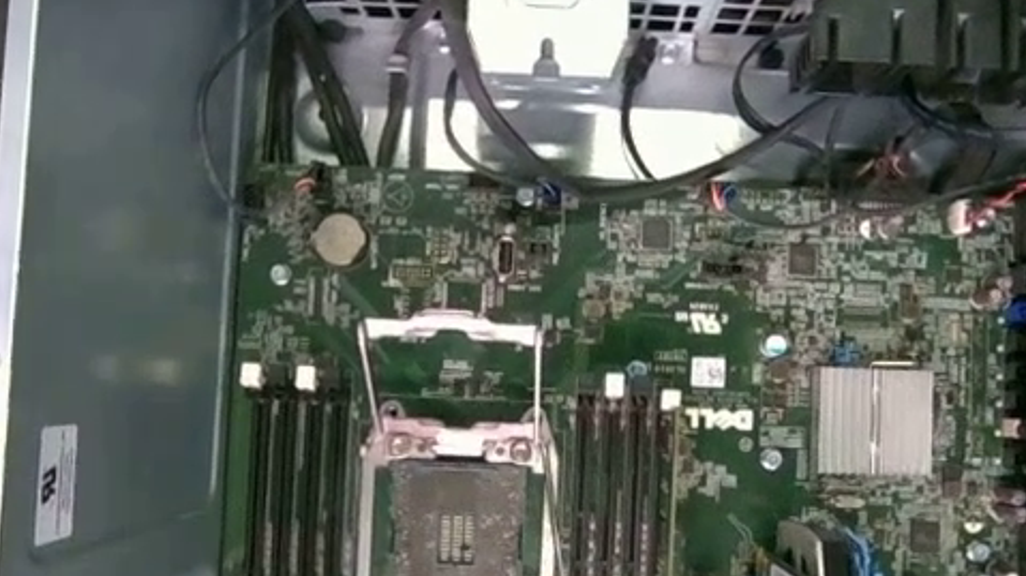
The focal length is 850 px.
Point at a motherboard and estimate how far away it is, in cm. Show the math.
Position in the image: (498, 375)
Edges: (227, 467), (1025, 502)
Size in pixels = sqrt((1025 - 227)^2 + (502 - 467)^2) = 799 px
True size ≈ 30.6 cm
Depth = focal length * true size / size in pixels = 850 * 30.6 / 799 = 32.6 cm
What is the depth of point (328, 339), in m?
0.331
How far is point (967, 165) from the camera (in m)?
0.333
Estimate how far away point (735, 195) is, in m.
0.333
